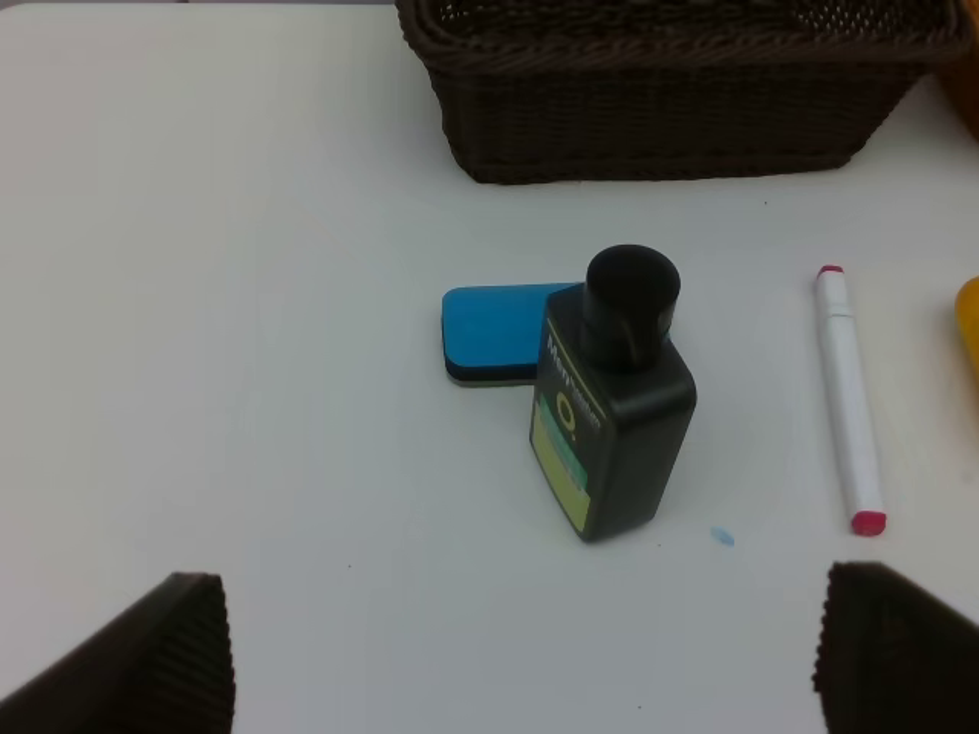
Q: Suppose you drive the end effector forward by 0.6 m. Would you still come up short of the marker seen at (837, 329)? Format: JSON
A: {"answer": false}
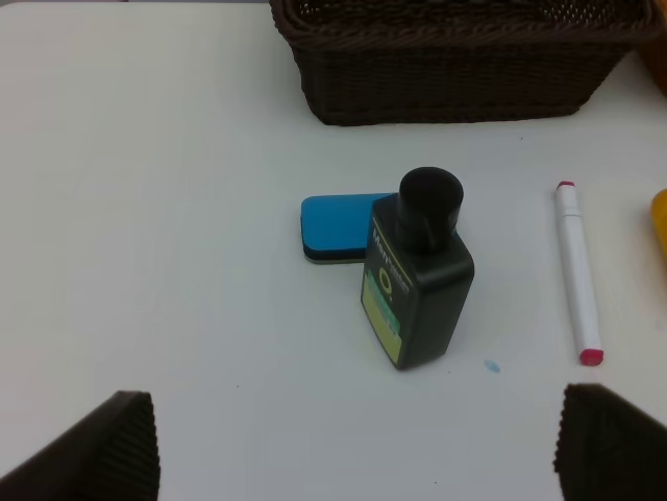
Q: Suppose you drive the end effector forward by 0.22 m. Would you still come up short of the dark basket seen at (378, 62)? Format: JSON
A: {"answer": true}
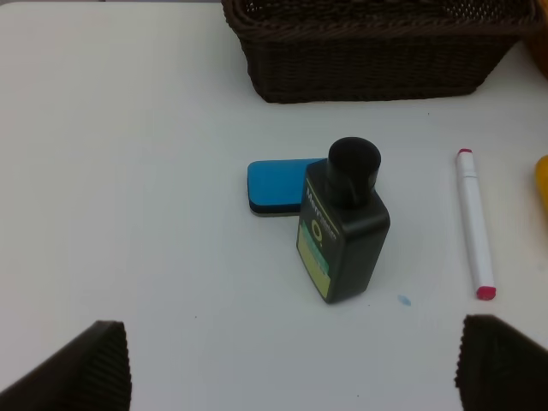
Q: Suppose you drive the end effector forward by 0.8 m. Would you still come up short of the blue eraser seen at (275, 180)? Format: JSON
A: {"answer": false}
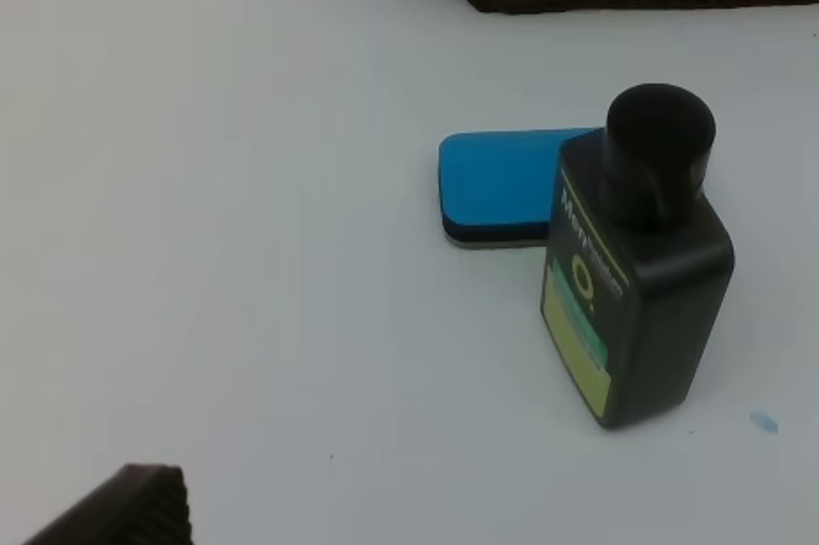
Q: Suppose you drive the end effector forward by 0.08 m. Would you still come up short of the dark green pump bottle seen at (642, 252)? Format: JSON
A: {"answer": true}
